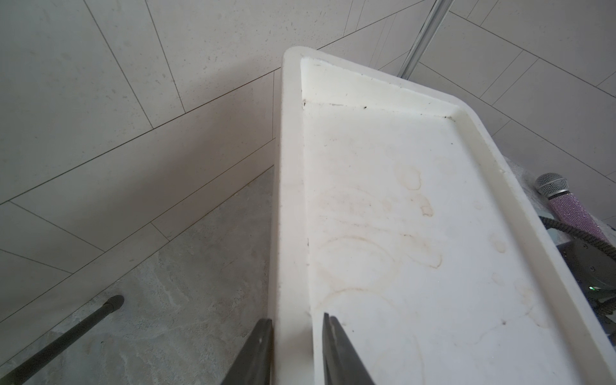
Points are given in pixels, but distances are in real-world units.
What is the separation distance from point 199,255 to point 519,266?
0.379 metres

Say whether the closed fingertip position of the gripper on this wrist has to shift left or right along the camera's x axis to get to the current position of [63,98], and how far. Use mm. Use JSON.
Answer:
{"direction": "left", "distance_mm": 175}

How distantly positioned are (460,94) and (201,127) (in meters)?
0.737

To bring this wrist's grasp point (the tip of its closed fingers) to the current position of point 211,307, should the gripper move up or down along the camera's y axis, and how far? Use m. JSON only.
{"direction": "down", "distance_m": 0.097}

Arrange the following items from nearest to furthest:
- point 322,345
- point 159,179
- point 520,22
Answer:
point 322,345 < point 159,179 < point 520,22

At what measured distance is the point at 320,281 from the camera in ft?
0.385

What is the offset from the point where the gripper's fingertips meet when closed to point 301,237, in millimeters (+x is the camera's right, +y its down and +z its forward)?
(1, -34, 7)

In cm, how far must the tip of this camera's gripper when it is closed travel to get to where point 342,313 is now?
3.0

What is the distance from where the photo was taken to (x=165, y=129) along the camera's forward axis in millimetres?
235

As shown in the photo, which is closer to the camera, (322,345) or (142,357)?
(322,345)

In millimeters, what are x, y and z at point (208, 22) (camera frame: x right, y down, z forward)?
(-84, -157, 201)

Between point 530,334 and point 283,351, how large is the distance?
0.519 ft

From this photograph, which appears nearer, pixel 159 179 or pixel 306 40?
pixel 159 179

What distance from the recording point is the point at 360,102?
189mm

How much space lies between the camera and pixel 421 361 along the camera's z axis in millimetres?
112

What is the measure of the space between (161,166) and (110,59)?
0.371ft

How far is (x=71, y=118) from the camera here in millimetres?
170

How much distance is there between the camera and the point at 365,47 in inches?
17.32

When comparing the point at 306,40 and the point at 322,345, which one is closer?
the point at 322,345

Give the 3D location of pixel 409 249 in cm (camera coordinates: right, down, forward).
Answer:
(7.1, 2.8, 13.9)

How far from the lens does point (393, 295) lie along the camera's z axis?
12.3 centimetres

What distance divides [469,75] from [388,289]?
2.436ft

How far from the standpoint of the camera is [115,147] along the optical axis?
0.687 ft

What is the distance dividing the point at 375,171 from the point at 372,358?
0.110m

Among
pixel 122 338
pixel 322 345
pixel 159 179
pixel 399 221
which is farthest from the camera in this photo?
pixel 122 338

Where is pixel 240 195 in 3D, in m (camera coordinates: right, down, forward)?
(-0.112, -0.012, 0.411)

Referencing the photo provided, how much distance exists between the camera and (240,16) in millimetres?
219
